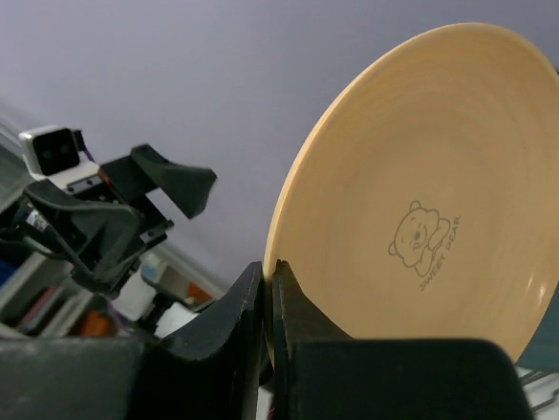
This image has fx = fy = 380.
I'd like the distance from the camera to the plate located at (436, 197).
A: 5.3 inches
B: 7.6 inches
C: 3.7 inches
B: 7.6 inches
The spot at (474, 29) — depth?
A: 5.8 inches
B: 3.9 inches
A: 5.8 inches
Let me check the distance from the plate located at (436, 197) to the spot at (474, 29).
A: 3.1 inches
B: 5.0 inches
A: 3.1 inches
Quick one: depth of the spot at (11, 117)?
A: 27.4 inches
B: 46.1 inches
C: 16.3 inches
A: 27.4 inches
